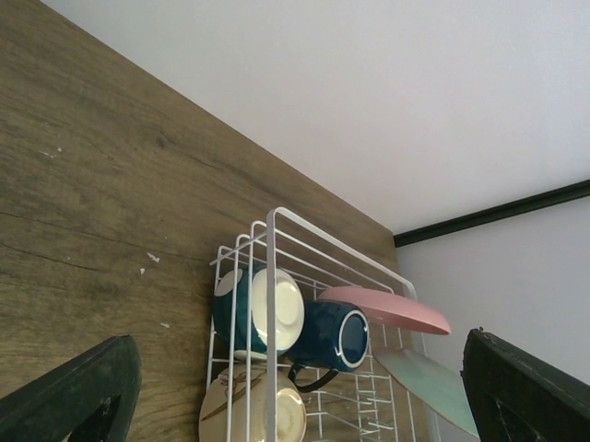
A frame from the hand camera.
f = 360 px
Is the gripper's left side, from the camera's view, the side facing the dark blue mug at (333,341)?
no

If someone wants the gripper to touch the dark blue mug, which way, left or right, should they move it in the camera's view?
right

